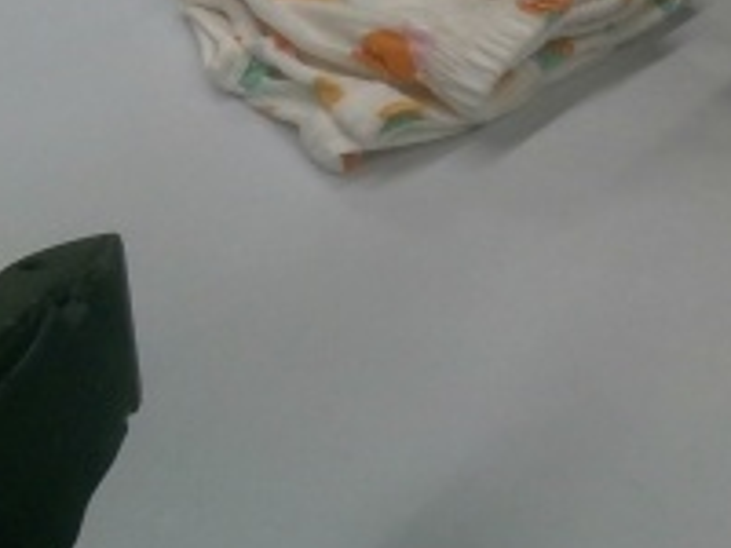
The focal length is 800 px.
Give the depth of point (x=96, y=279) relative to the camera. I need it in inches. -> 3.4 in.
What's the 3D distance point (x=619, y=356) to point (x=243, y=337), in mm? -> 86 mm.
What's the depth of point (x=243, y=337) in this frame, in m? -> 0.188 m.
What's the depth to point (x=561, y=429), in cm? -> 16.7 cm.
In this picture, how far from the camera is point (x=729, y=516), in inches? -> 6.0 in.
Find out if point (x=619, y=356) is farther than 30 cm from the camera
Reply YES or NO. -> NO.
